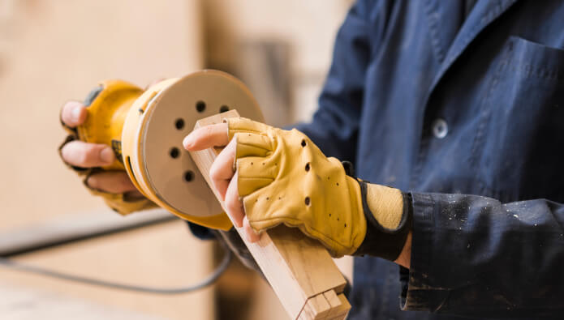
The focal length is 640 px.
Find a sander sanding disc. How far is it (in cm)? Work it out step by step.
Location: (177, 125)
Edges: (164, 202), (211, 70)
Size in pixels = sqrt((211 - 164)**2 + (202 - 70)**2) = 140 px
Actual size ~ 12.0 cm
Depth = focal length * actual size / size in pixels = 640 * 12.0 / 140 = 54.9 cm
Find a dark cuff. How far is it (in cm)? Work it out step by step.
Location: (421, 262)
Edges: (421, 310), (422, 194)
Size in pixels = sqrt((422 - 421)**2 + (310 - 194)**2) = 116 px
Actual size ~ 9.7 cm
Depth = focal length * actual size / size in pixels = 640 * 9.7 / 116 = 53.5 cm
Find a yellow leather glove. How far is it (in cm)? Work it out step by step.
Location: (313, 193)
Edges: (229, 136), (402, 245)
Size in pixels = sqrt((402 - 229)**2 + (245 - 136)**2) = 204 px
Actual size ~ 15.9 cm
Depth = focal length * actual size / size in pixels = 640 * 15.9 / 204 = 49.9 cm
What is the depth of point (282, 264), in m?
0.492
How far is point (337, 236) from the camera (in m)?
0.498
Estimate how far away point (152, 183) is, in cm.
53.8
